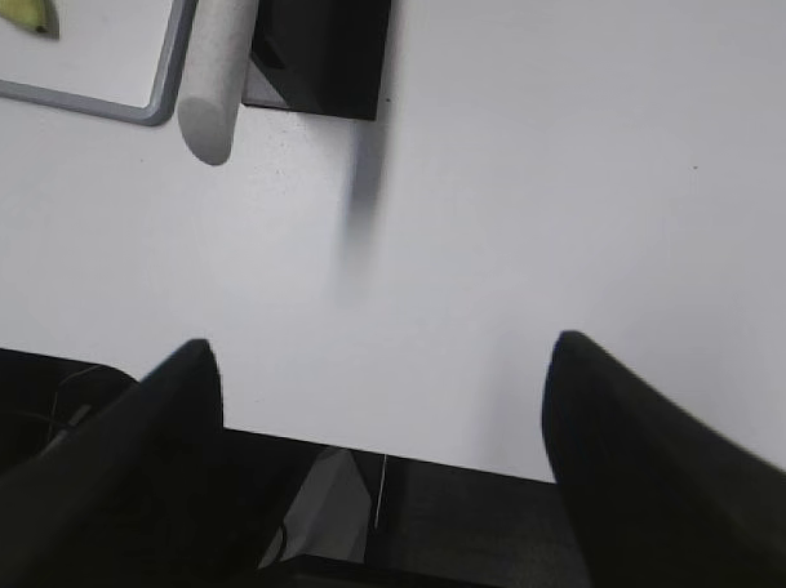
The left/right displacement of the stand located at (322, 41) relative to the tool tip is 28 mm left.
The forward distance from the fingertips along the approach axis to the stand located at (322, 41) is 253 mm.
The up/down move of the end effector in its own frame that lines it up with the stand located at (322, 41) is 37 mm up.
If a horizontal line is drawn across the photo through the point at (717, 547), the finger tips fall above it.
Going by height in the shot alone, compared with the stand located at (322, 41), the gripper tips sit lower.
